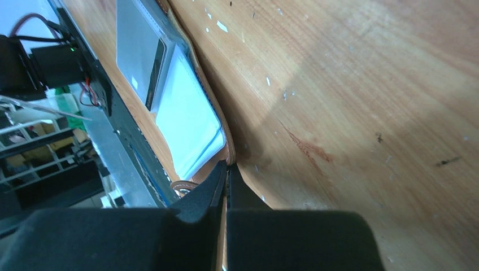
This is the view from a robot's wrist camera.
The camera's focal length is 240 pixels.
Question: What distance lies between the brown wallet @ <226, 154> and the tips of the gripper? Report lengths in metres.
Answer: 0.008 metres

